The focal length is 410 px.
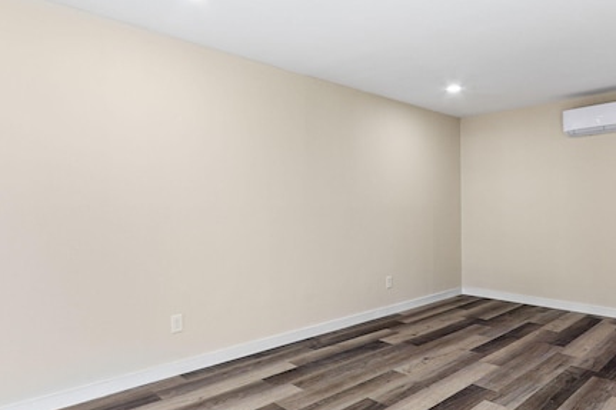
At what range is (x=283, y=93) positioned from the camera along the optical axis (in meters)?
3.62

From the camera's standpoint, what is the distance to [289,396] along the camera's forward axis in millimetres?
2581

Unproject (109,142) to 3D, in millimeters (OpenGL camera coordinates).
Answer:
(-1228, 396, -2808)

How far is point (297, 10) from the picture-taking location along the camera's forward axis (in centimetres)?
257

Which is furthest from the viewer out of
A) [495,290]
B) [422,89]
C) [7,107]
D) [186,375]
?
[495,290]

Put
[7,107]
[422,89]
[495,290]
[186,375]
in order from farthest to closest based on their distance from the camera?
1. [495,290]
2. [422,89]
3. [186,375]
4. [7,107]

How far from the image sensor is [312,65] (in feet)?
11.4

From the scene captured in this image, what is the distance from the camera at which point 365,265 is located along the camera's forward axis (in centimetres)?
418

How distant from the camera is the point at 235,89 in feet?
11.0

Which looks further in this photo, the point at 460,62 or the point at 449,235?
the point at 449,235

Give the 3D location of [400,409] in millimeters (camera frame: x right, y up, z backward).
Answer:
(544, -1180, -2305)

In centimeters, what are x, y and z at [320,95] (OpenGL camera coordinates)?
(14, 103, -387)

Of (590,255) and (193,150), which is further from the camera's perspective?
(590,255)

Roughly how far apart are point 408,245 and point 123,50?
10.6ft

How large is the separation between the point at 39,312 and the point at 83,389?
544 millimetres

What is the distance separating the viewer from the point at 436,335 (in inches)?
142

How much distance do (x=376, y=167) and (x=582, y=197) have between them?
2.29 meters

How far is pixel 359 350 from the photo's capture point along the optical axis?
3329 millimetres

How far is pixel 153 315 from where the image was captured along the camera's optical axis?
294cm

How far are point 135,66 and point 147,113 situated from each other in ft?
1.01

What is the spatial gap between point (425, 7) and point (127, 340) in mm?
2826

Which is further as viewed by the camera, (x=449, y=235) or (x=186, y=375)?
(x=449, y=235)

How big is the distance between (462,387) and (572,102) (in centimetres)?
347
